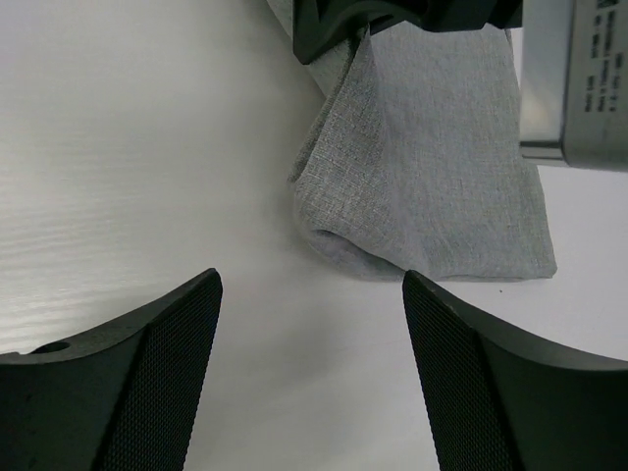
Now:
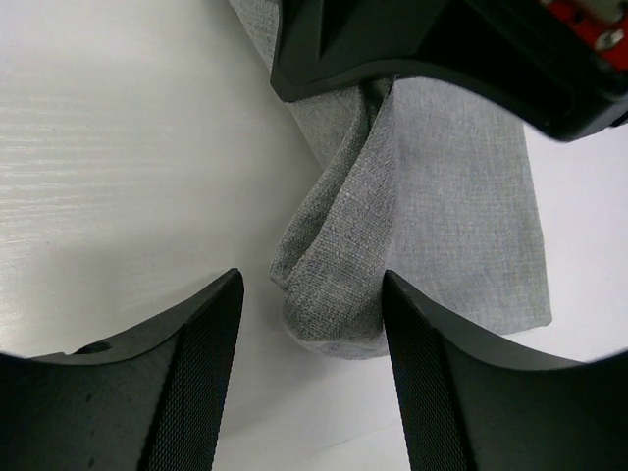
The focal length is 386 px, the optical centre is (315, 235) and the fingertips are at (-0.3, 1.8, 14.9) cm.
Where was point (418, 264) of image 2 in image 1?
[424, 209]
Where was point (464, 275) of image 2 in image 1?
[468, 223]
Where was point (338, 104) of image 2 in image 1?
[337, 57]
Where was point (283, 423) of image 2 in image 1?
[295, 319]
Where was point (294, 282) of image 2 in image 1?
[299, 183]
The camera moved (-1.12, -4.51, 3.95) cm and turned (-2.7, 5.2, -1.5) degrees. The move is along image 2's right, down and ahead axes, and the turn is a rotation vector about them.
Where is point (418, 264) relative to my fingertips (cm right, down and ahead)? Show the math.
Same point in image 1: (424, 209)
Lens distortion: small
Corrected for the turn = (424, 209) rotated by (2.7, -5.2, 1.5) degrees = (388, 194)
Disparity in y = 194 - 264 = -70 px
Pixels from centre = 194 - 235 = -41 px
Depth = (focal length * move down - pixels from centre * move ahead) / disparity = (386 * (-4.51) - (-41) * 3.95) / (-70) = (-1740.86 - (-161.95)) / (-70) = -1578.91 / (-70) = 22.6 cm
Right of the camera = (x - centre x) * depth / focal length = (418 - 315) * 22.6 / 386 = 6.0 cm
Down from the camera = (y - centre y) * depth / focal length = (264 - 235) * 22.6 / 386 = 1.7 cm
Offset = (right, down, depth) - fingertips = (6.0, 1.7, 22.6) - (-0.3, 1.8, 14.9) = (6.3, -0.1, 7.7) cm
Between the fingers? no
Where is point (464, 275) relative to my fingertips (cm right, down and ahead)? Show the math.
Same point in image 1: (468, 223)
Lens distortion: small
Corrected for the turn = (468, 223) rotated by (2.7, -5.2, 1.5) degrees = (430, 209)
Disparity in y = 209 - 275 = -66 px
Pixels from centre = 209 - 235 = -26 px
Depth = (focal length * move down - pixels from centre * move ahead) / disparity = (386 * (-4.51) - (-26) * 3.95) / (-66) = (-1740.86 - (-102.7)) / (-66) = -1638.16 / (-66) = 24.8 cm
Right of the camera = (x - centre x) * depth / focal length = (464 - 315) * 24.8 / 386 = 9.6 cm
Down from the camera = (y - centre y) * depth / focal length = (275 - 235) * 24.8 / 386 = 2.6 cm
Offset = (right, down, depth) - fingertips = (9.6, 2.6, 24.8) - (-0.3, 1.8, 14.9) = (9.9, 0.8, 9.9) cm
Between the fingers? no
